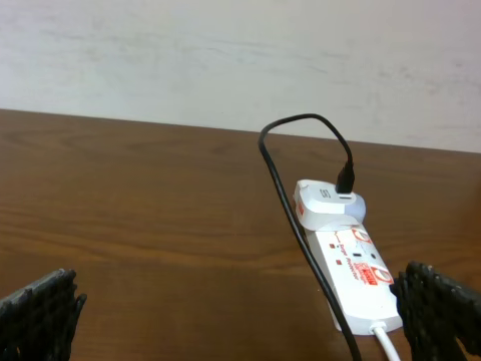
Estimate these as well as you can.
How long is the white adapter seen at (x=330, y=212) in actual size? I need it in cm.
About 16.3 centimetres, I think.

